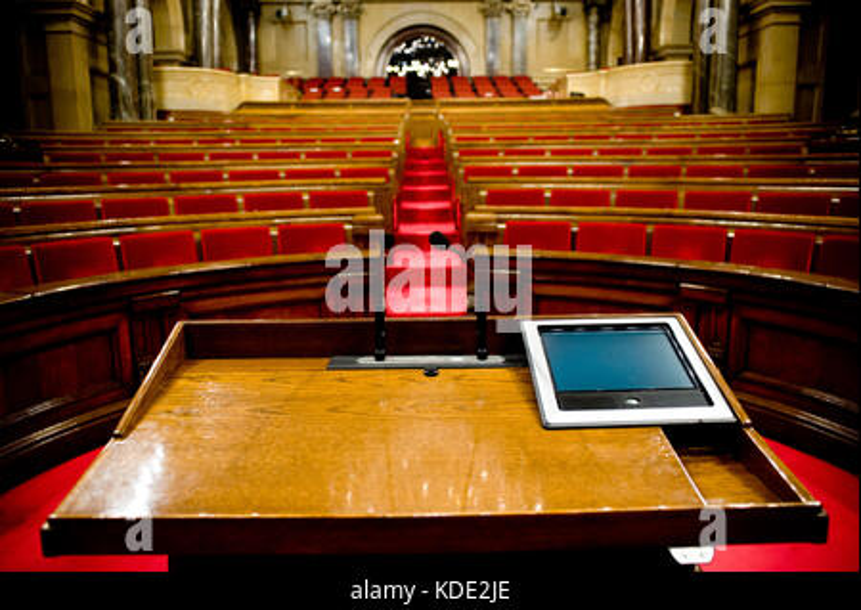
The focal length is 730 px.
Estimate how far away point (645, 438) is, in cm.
215.6
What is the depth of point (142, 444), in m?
2.15
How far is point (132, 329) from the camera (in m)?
4.07
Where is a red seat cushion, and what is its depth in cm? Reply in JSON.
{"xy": [73, 259], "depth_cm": 454.1}
